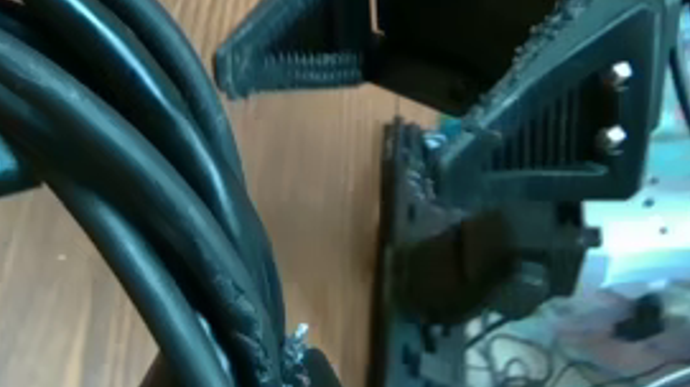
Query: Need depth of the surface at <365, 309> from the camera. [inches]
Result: Roughly 24.3 inches.
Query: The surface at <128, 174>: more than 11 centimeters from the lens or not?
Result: Nope.
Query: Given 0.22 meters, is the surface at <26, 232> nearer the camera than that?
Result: Nope.
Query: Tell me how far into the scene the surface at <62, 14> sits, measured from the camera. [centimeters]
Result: Roughly 7.6 centimeters.
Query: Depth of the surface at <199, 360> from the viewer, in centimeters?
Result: Roughly 8.0 centimeters.
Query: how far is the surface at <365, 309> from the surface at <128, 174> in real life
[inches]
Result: Roughly 21.6 inches.
